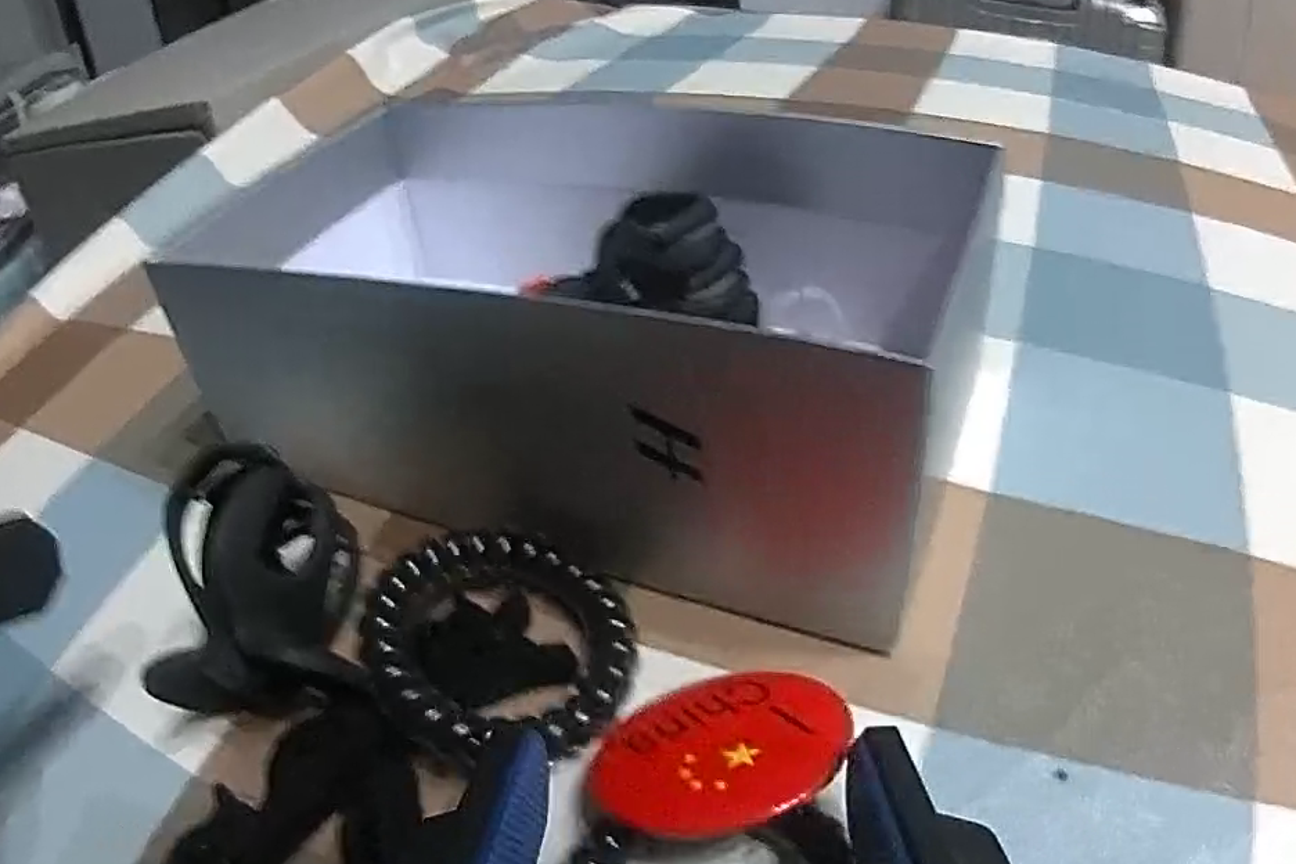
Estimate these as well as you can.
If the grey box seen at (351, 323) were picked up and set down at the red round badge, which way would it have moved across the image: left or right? right
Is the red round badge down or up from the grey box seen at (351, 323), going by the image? down
